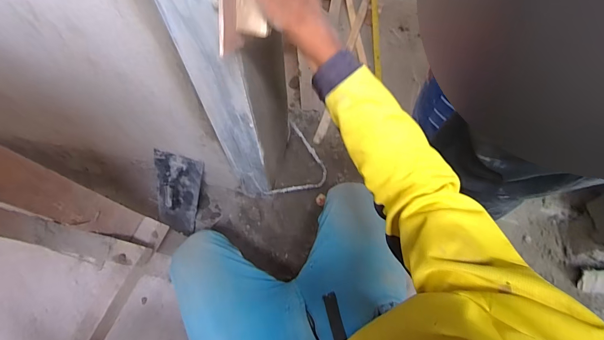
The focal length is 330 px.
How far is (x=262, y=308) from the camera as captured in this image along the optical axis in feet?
2.005

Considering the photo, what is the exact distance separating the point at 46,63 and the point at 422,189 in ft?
2.018

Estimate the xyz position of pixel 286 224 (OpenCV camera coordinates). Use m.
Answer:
(-0.044, 0.153, 0.940)

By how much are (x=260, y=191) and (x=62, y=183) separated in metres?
0.385

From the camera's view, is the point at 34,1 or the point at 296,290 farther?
the point at 296,290

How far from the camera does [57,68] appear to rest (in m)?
0.562

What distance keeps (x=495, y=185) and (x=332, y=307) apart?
0.380 meters

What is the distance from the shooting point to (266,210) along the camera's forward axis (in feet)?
3.119

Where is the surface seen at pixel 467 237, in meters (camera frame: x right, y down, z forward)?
(0.163, 0.067, 0.329)

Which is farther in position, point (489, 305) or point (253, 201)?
point (253, 201)

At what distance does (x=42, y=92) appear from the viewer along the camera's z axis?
25.66 inches

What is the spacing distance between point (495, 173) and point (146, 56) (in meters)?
0.621

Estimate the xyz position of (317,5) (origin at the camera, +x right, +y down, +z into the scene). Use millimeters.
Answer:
(16, -168, 342)

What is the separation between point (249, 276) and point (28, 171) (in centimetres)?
38.1

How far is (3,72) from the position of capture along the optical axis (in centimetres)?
60.0

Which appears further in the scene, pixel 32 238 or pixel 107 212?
pixel 107 212

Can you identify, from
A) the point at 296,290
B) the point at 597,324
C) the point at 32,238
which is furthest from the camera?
the point at 296,290

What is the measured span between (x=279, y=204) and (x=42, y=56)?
0.606 meters

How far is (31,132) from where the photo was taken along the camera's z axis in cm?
83.0

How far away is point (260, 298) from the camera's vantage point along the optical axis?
616mm

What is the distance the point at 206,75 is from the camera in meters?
0.438

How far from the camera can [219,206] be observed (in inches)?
37.60

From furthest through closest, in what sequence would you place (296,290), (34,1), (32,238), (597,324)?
1. (296,290)
2. (32,238)
3. (34,1)
4. (597,324)
